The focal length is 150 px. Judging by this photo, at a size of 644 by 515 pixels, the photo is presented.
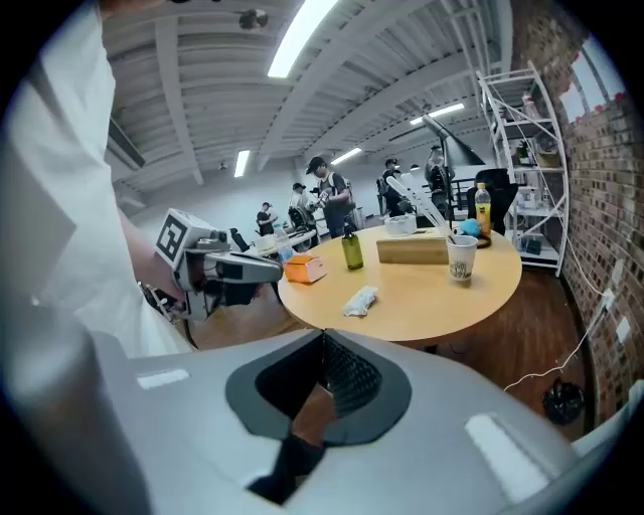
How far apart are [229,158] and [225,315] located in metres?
4.082

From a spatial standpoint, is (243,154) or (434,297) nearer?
(434,297)

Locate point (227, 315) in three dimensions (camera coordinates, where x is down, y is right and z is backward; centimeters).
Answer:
(108.7, -173.6, -242.6)

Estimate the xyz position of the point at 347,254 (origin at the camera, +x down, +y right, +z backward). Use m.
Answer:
(-0.004, 0.090, -0.539)

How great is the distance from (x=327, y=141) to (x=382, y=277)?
188.23 inches

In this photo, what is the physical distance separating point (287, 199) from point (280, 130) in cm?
240.4

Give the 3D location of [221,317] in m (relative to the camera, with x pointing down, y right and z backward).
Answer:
(1.135, -1.865, -2.408)

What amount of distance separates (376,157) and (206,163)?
532.5 cm

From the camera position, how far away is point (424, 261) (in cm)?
42.5

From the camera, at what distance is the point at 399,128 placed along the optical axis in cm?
326.4

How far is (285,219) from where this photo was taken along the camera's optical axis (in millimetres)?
5003

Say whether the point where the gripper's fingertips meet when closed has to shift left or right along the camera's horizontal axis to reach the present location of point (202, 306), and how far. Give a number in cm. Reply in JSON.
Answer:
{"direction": "left", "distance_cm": 17.0}

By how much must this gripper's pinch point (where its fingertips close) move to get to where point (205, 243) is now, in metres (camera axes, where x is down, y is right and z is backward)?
(-0.071, -0.162, -0.082)

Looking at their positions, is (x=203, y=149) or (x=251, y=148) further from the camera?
(x=251, y=148)

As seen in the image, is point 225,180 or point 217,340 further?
point 225,180

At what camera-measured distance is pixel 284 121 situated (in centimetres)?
245.4

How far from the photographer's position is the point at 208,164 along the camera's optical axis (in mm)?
3281

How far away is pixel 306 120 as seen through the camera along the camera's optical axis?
2894 mm

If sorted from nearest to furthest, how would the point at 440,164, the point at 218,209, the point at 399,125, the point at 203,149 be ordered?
the point at 440,164, the point at 203,149, the point at 399,125, the point at 218,209

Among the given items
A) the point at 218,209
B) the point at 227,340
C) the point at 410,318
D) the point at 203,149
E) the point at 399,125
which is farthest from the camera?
the point at 218,209

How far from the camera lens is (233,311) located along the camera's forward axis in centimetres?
251.2

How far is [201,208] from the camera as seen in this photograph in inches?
146.10

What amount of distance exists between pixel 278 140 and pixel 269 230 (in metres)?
2.602

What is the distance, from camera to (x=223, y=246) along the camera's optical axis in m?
0.222

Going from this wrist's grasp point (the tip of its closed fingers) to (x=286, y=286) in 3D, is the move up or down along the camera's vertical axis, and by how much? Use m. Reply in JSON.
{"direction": "down", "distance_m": 0.060}

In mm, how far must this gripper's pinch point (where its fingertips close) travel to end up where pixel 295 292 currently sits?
401

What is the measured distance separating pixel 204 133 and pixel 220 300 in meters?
3.860
